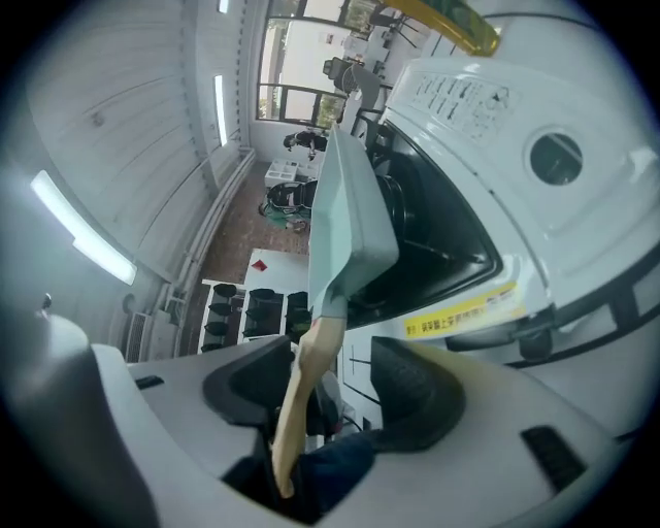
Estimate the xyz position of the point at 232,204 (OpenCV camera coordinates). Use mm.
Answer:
(-2075, -1230, 2851)

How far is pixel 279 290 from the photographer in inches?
68.92

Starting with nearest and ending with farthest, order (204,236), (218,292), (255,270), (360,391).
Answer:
(360,391), (218,292), (255,270), (204,236)

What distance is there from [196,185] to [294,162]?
2453mm

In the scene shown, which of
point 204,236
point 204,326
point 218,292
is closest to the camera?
point 204,326

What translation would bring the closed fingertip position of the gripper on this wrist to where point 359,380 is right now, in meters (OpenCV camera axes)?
(0.075, 0.226, 0.207)

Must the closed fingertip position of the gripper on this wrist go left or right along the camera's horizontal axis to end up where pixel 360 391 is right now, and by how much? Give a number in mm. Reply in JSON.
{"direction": "right", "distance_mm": 76}

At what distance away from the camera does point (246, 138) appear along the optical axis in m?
3.014

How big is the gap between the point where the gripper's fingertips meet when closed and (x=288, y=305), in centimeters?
171.6

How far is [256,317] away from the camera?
1543mm

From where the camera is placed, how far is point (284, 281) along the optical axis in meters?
1.860

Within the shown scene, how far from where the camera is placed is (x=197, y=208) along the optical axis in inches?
87.16

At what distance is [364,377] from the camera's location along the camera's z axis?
29.6 centimetres

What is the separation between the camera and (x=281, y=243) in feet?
9.050

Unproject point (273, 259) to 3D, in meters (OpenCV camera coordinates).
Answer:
(-0.743, -0.044, 1.957)

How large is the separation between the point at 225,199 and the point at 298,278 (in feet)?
7.561

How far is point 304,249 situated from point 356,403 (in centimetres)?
267.5

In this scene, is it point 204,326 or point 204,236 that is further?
point 204,236

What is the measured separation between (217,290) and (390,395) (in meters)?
1.949

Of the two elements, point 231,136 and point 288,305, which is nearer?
point 288,305

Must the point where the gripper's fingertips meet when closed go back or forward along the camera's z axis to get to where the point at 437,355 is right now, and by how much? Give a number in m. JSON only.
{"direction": "back", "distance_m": 0.056}

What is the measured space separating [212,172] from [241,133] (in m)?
1.711

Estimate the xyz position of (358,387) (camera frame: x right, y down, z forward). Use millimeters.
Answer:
(66, 298, 309)

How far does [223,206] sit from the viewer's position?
2.607 meters

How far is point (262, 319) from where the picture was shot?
158.2 cm

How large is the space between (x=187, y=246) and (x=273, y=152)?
10.237 ft
